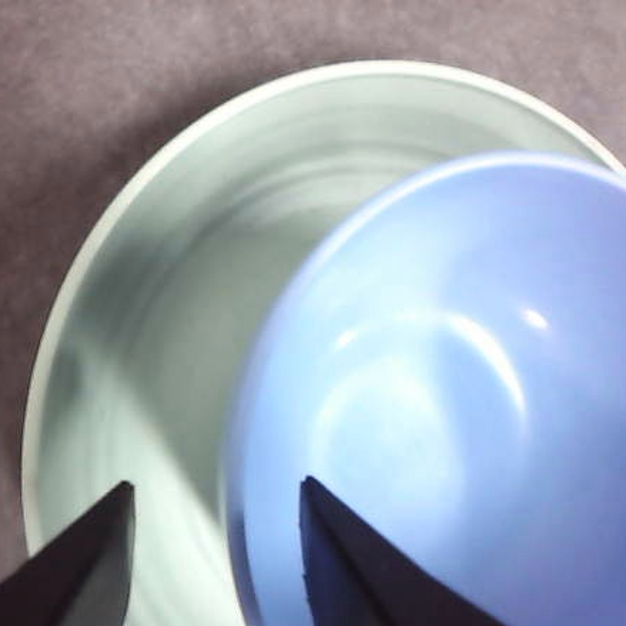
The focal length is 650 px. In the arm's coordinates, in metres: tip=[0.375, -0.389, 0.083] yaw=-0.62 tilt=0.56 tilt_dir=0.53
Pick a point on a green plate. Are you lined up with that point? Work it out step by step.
Green plate: pixel (154, 328)
Going straight down, the gripper lands at: (225, 498)
Error right in the image ≈ -0.008 m
Error up in the image ≈ 0.040 m
Image right, in the arm's axes = (cos(yaw), sin(yaw)) = (cos(-0.62), sin(-0.62)) = (0.814, -0.581)
Image up, in the arm's axes = (-sin(yaw), cos(yaw)) = (0.581, 0.814)
Move = error right × image right + error up × image up = -0.008 × (0.814, -0.581) + 0.040 × (0.581, 0.814) = (0.017, 0.037) m
New position = tip + move = (0.375, -0.389) + (0.017, 0.037) = (0.392, -0.352) m
Length of the move = √(0.017² + 0.037²) = 0.041 m
Lined up (within 0.02 m)? 0.041 ≥ 0.02, so no
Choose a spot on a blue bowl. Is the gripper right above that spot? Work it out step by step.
Blue bowl: pixel (467, 429)
Going straight down, the gripper lands at: (225, 498)
Error right in the image ≈ 0.080 m
Error up in the image ≈ 0.014 m
Image right, in the arm's axes = (cos(yaw), sin(yaw)) = (cos(-0.62), sin(-0.62)) = (0.814, -0.581)
Image up, in the arm's axes = (-sin(yaw), cos(yaw)) = (0.581, 0.814)
Move = error right × image right + error up × image up = 0.080 × (0.814, -0.581) + 0.014 × (0.581, 0.814) = (0.073, -0.035) m
New position = tip + move = (0.375, -0.389) + (0.073, -0.035) = (0.448, -0.424) m
Length of the move = √(0.073² + (-0.035)²) = 0.081 m
Lined up (within 0.02 m)? 0.081 ≥ 0.02, so no
